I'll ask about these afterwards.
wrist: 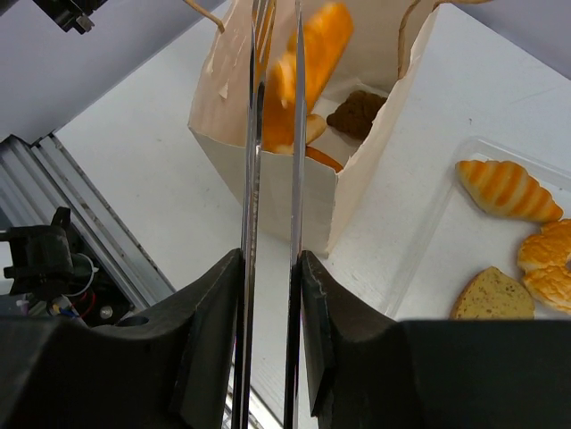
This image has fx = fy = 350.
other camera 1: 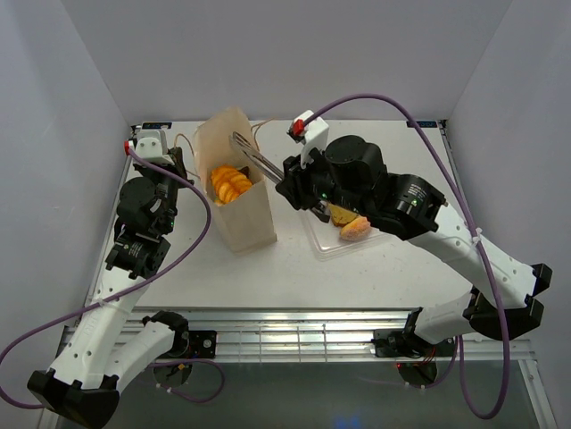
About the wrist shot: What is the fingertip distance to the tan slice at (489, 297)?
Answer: 0.429 meters
